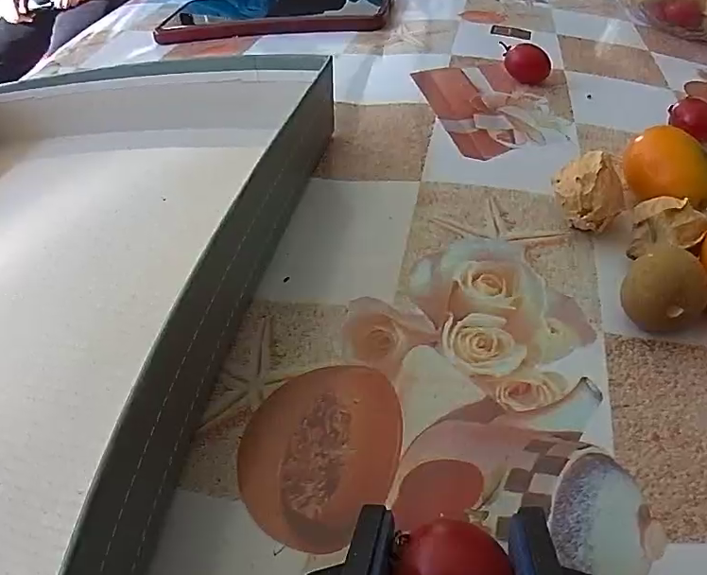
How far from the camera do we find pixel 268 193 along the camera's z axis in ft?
0.57

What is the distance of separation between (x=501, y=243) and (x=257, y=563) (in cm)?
12.4

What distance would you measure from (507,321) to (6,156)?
0.27 metres

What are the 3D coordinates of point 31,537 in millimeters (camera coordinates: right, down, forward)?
(-84, 57, 120)

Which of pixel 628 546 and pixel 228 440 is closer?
pixel 628 546

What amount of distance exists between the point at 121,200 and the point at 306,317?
10.3 cm

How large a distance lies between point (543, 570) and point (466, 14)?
0.36 m

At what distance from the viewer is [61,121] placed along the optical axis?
10.41 inches

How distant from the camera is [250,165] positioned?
22.5 centimetres

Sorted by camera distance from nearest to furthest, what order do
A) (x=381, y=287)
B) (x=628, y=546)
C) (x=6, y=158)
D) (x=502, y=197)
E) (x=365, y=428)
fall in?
(x=628, y=546) → (x=365, y=428) → (x=381, y=287) → (x=502, y=197) → (x=6, y=158)

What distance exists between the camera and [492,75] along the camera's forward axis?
285 millimetres

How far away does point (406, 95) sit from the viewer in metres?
0.27

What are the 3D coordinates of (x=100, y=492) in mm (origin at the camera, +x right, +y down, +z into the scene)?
(-48, 35, 95)

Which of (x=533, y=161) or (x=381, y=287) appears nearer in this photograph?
(x=381, y=287)

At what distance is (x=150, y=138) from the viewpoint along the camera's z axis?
0.830 feet

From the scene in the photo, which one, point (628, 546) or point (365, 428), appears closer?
point (628, 546)

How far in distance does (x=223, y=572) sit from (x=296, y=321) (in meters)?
0.07

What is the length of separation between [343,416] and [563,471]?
0.185 ft

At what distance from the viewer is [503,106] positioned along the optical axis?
0.26 m

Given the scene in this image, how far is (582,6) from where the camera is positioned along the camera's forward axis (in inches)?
15.44

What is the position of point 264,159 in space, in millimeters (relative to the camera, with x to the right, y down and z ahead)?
(-26, -37, 166)

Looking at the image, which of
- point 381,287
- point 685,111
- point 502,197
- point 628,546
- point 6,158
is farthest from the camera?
point 6,158

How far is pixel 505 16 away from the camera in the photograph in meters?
0.36
